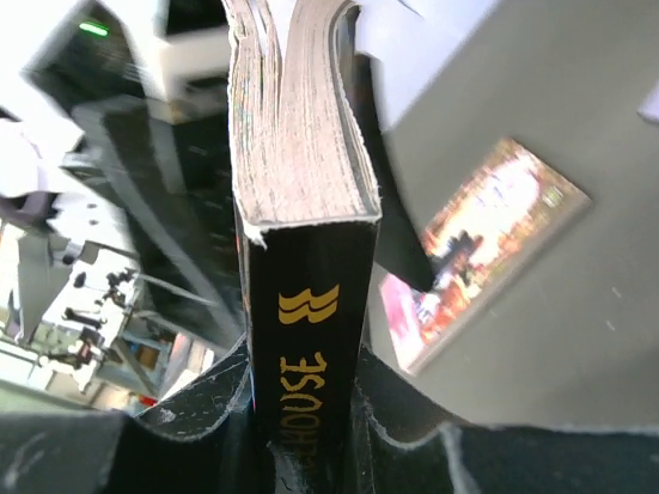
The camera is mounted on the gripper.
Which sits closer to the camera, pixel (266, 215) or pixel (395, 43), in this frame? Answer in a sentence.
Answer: Comparing how far pixel (266, 215) and pixel (395, 43) are from the camera, the nearer is pixel (266, 215).
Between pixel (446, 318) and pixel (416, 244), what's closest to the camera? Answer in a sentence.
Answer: Of the two, pixel (446, 318) and pixel (416, 244), the one nearest the camera is pixel (416, 244).
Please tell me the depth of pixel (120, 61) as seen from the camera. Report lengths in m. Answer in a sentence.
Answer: Pixel (120, 61) sits 0.241 meters from the camera.
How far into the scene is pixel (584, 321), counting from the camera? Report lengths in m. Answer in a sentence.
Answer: Measured from the camera, pixel (584, 321) is 0.292 meters away.
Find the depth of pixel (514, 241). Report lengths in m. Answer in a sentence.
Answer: The estimated depth of pixel (514, 241) from the camera is 0.359 meters.
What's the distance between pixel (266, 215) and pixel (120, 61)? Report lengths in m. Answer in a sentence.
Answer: The straight-line distance between pixel (266, 215) and pixel (120, 61) is 0.229 meters.
